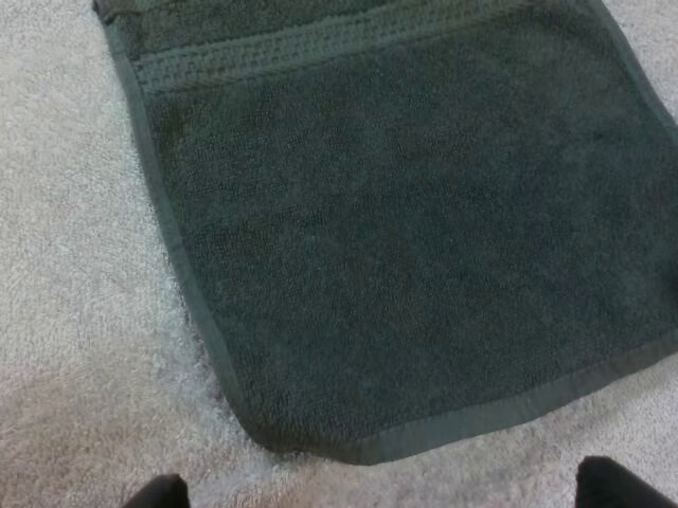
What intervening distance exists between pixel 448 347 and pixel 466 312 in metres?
0.02

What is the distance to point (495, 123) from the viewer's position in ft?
1.11

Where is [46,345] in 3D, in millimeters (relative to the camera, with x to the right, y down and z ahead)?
(-129, 34, 275)

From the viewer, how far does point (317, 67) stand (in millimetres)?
332

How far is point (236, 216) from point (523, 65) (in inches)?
6.98

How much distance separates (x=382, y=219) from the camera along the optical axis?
31.5 centimetres

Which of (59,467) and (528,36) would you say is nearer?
(59,467)

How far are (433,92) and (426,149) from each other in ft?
0.11

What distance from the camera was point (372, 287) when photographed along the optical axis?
0.30m

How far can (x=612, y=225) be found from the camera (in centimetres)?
33.5

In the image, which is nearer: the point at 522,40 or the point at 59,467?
the point at 59,467

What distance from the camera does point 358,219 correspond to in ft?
1.03

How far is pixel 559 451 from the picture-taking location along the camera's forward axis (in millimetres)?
300

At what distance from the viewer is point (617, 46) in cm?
36.6

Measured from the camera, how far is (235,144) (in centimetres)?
31.3

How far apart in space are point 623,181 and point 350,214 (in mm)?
149

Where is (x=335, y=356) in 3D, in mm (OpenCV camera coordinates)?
(-8, 41, 293)

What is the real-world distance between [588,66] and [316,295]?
0.662 ft

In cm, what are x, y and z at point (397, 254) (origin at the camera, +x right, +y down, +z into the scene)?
(2.2, -0.6, 31.2)

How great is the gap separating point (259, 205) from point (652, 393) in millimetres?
210
